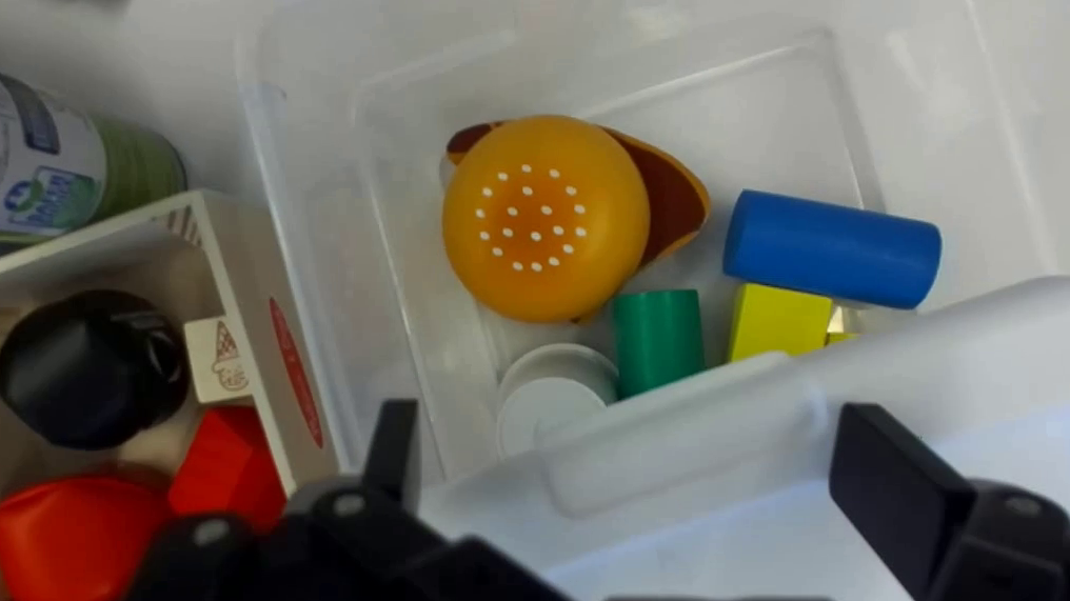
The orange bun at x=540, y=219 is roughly 7.0 cm across.
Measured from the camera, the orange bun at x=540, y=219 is 25.3 cm away.
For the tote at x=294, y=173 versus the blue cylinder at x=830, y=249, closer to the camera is the tote.
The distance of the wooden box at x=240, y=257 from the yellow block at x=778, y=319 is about 17.9 cm.
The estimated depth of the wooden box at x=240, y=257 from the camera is 25.2 cm.
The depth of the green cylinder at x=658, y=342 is 25.0 cm.
